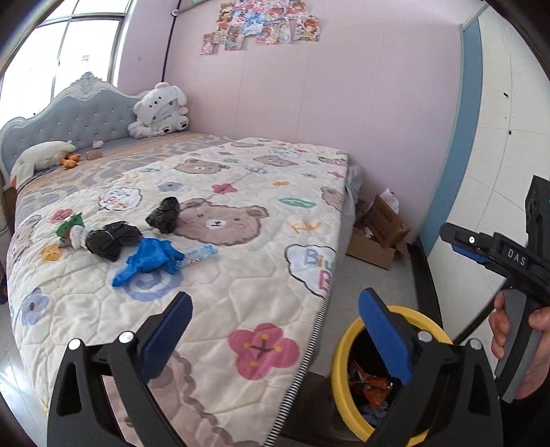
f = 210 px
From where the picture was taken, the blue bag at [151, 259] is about 28.4 cm away.
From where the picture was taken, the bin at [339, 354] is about 25.6 cm away.
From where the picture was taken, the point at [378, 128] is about 130.0 cm away.
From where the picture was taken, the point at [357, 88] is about 121.8 cm away.
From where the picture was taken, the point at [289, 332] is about 26.0 cm away.
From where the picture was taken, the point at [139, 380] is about 4.3 cm away.
